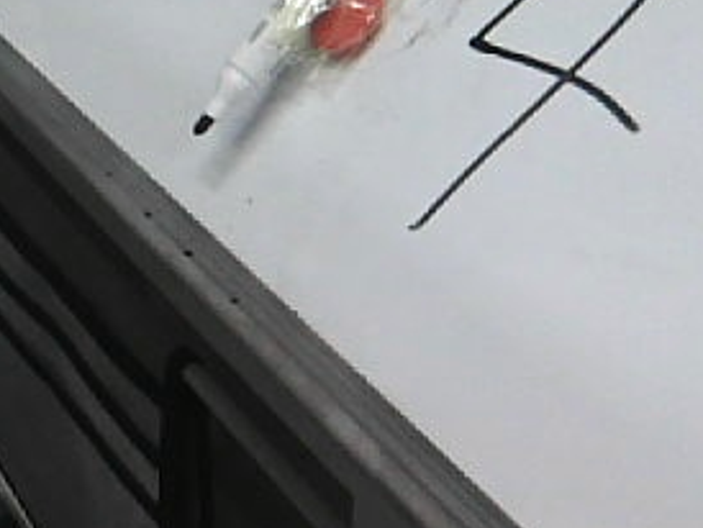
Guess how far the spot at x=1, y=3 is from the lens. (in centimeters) Approx. 56.9 cm
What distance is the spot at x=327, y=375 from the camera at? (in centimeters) Approx. 36.9 cm
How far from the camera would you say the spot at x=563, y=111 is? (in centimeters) Approx. 36.7 cm
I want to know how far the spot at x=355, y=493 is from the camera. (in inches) Approx. 14.1 in
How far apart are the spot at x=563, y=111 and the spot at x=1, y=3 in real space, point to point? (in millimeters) Approx. 308 mm
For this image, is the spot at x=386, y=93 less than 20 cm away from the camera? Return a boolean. False
